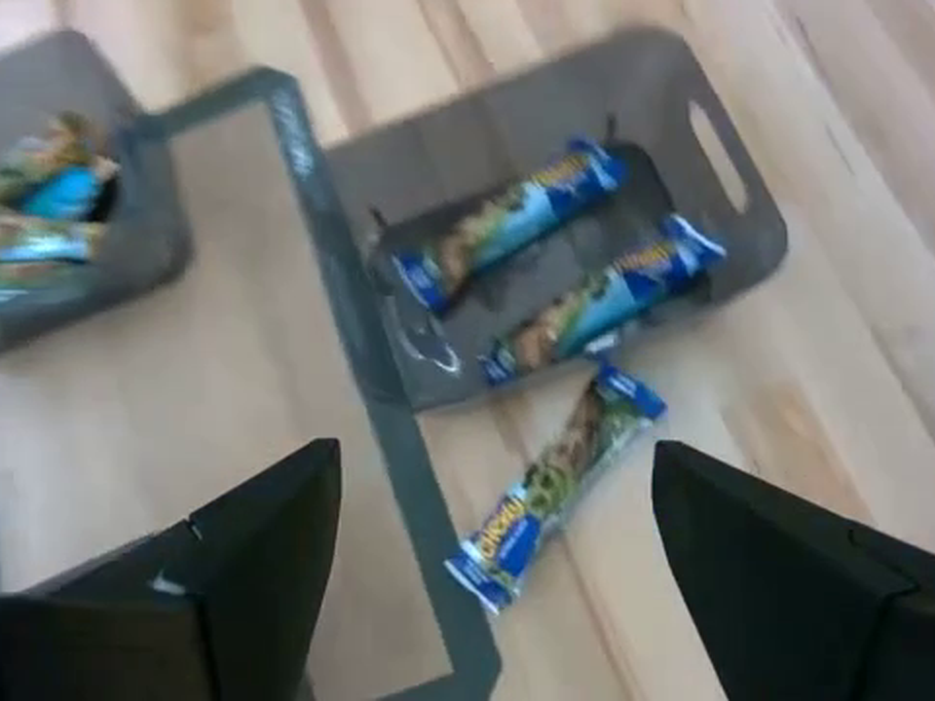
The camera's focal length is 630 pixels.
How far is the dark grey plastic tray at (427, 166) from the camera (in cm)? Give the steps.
Physical size ≈ 20.4 cm
Edge pixels: (372, 291), (741, 144)
Size in the image = √((741 − 372)² + (291 − 144)²) = 397 px
Depth = focal length × physical size / size in the image = 630 × 20.4 / 397 = 32.4 cm
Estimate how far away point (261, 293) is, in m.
0.386
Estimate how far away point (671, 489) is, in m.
0.097
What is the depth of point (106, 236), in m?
0.357
